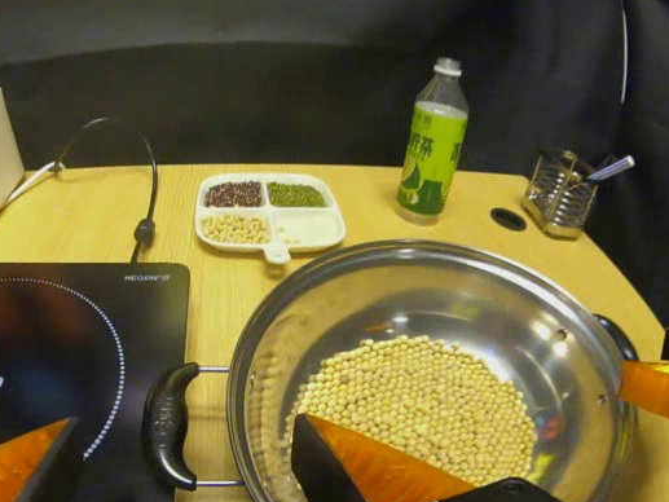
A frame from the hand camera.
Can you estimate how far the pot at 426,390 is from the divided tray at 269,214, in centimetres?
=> 26.6cm.
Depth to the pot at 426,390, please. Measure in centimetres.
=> 27.8cm.
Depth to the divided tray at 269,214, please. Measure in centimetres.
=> 44.3cm.
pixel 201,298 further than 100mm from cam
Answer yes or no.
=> Yes.
